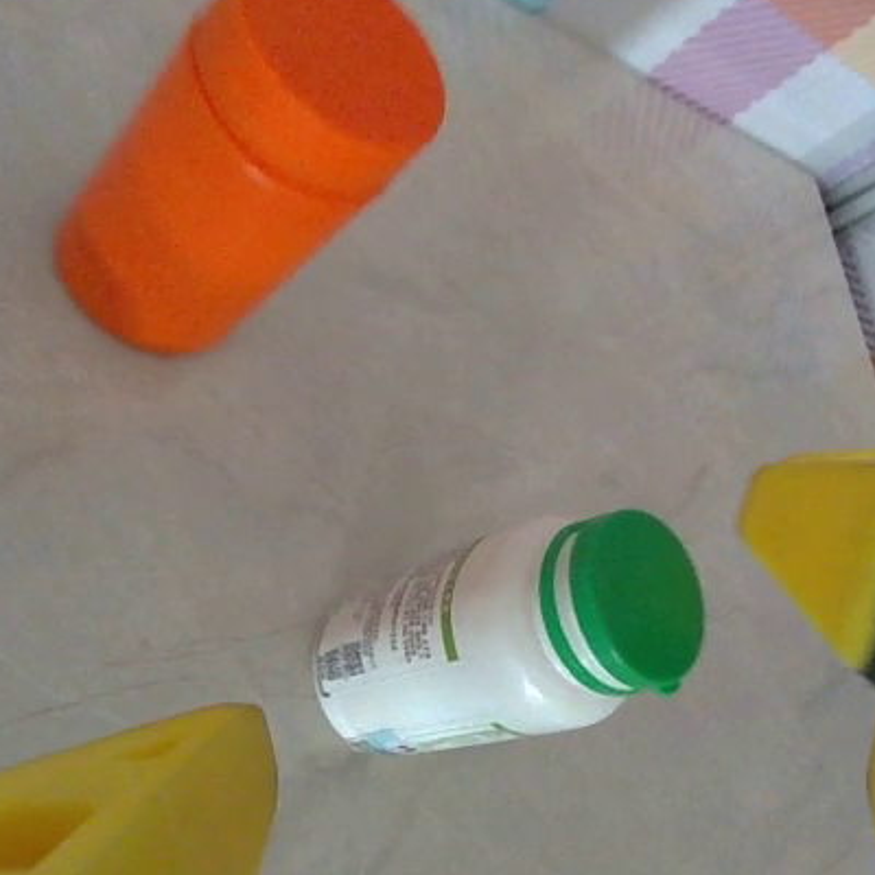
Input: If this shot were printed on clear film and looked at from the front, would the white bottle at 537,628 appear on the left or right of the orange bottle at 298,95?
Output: right
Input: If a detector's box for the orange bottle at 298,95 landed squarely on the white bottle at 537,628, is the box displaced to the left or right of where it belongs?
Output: right
